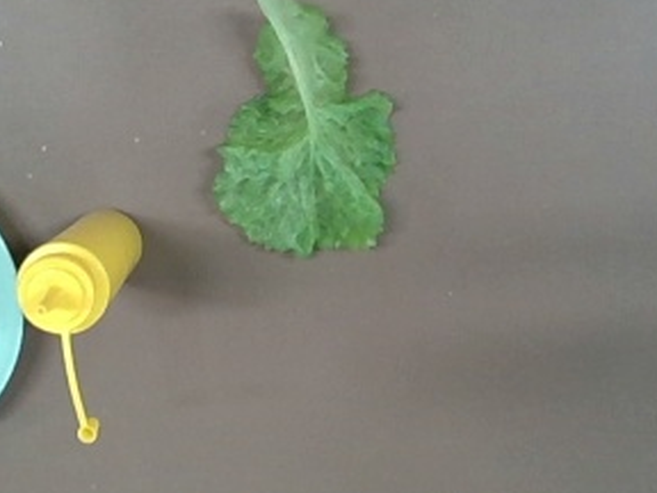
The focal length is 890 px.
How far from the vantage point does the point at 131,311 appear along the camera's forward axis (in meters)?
0.585

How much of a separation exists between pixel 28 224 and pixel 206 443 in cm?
19.1

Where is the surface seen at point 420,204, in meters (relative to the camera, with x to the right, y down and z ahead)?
(0.059, -0.028, 0.586)

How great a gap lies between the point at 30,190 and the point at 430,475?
0.332 meters

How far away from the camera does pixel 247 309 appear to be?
0.591 metres

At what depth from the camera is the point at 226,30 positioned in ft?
1.821

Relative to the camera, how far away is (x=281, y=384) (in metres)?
0.602

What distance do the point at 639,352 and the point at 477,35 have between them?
240 mm

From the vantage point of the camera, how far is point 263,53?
0.548m

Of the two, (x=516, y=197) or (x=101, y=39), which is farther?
(x=516, y=197)

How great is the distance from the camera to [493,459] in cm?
62.2

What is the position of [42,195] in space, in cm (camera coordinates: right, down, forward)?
(-18.8, -3.4, 56.6)

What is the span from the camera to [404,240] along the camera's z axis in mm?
589

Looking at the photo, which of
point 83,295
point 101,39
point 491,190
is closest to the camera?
point 83,295

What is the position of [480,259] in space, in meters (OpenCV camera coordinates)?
(0.099, 0.008, 0.595)

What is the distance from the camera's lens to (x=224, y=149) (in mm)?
557

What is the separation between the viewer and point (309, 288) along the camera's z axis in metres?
0.591

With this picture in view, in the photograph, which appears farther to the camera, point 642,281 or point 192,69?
point 642,281

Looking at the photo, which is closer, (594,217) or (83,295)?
(83,295)

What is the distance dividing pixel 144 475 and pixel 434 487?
0.654ft

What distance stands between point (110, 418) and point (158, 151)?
18.6 cm

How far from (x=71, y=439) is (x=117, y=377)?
55mm

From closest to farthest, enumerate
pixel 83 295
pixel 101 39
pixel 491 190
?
pixel 83 295 < pixel 101 39 < pixel 491 190
